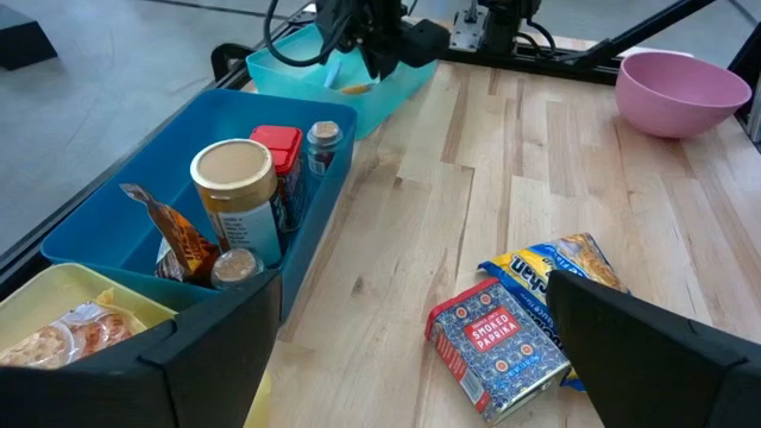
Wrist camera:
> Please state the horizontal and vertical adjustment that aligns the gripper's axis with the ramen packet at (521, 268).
It's 10.6 centimeters right and 9.6 centimeters down.
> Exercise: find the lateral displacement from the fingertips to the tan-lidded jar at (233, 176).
12.1 centimeters left, roughly.
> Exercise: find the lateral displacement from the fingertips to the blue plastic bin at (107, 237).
25.5 centimeters left, roughly.
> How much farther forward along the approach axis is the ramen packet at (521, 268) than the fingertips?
19.6 centimeters along the approach axis.
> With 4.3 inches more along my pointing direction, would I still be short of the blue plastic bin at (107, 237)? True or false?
true
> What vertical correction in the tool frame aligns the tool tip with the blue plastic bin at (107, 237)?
Move the gripper 7.5 centimeters down.
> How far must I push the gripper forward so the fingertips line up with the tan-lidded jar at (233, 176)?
Roughly 17.9 centimeters.
